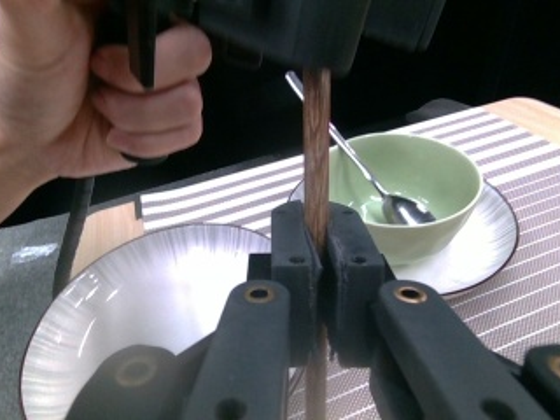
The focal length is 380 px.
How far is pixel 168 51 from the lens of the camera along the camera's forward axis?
155 millimetres

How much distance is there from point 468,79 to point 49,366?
1.698 meters

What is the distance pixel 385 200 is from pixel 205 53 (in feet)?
0.660

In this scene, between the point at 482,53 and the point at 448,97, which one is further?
the point at 448,97

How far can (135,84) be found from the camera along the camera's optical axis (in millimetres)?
163

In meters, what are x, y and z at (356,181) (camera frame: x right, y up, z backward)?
(0.067, 0.026, -0.338)

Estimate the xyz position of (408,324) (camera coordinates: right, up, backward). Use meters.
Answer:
(0.021, -0.019, -0.062)

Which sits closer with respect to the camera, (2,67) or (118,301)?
(2,67)

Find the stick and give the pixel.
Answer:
[315,132]

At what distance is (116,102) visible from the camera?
170 millimetres

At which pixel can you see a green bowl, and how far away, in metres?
(422,175), 0.327 metres

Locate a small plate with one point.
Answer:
(485, 244)

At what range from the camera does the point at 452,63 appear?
1.580 meters

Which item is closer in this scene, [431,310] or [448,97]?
[431,310]

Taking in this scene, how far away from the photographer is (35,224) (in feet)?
5.009

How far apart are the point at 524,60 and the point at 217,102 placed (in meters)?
1.048

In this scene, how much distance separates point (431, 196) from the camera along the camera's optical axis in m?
0.324

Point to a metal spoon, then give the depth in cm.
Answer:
(363, 165), 32.6 cm

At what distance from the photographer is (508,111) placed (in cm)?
49.8

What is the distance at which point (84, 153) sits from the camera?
192 millimetres

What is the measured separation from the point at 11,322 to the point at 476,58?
73.28 inches
